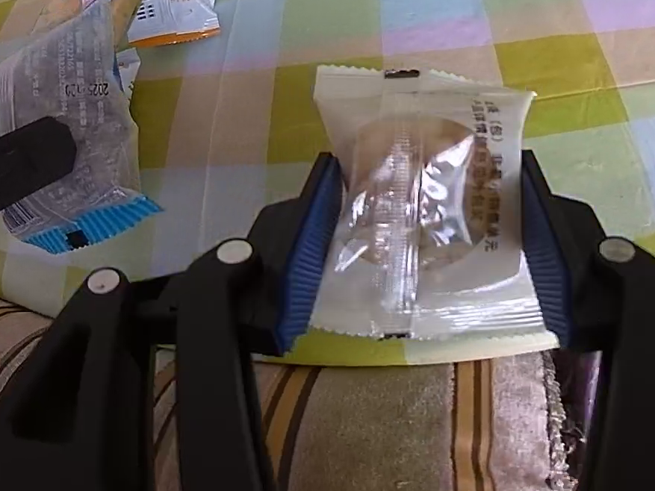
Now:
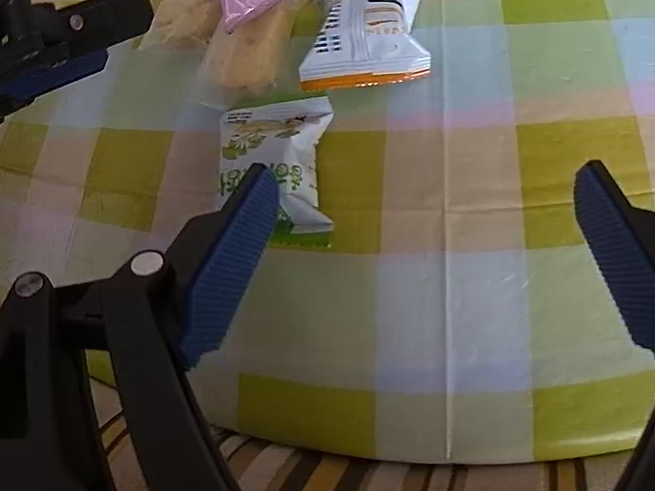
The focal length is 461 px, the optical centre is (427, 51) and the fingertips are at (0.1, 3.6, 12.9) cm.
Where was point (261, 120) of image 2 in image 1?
[88, 70]
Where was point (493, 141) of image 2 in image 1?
[256, 81]
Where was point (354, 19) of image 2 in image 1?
out of view
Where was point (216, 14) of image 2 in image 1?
out of view
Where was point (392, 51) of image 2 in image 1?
[188, 14]
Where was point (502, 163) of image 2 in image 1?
[260, 97]
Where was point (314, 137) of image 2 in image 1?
[127, 80]
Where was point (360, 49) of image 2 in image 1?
[167, 14]
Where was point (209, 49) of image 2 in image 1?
[70, 25]
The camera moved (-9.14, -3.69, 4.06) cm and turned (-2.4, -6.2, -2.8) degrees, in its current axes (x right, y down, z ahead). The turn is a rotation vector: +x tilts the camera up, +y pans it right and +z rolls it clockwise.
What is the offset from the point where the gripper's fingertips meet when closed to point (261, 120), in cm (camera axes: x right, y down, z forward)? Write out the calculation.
Same point in image 1: (88, 70)
Lens distortion: too large to triangulate
Depth ~ 18.9 cm
Right of the camera ~ -7.2 cm
Down from the camera ~ 3.0 cm
Offset = (right, down, depth) - fingertips = (-7.2, 3.0, 18.9) - (0.1, 3.6, 12.9) = (-7.3, -0.6, 6.0) cm
Would closing now pinch that exact spot? no
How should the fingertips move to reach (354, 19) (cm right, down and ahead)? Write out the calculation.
Same point in image 1: out of view, so can't triangulate
Depth ~ 20.5 cm
Right of the camera = (x - centre x) * depth / focal length = (354 - 427) * 20.5 / 461 = -3.2 cm
Down from the camera = (y - centre y) * depth / focal length = (19 - 51) * 20.5 / 461 = -1.4 cm
Offset = (right, down, depth) - fingertips = (-3.2, -1.4, 20.5) - (0.1, 3.6, 12.9) = (-3.3, -5.0, 7.6) cm
Would closing now pinch that exact spot? no
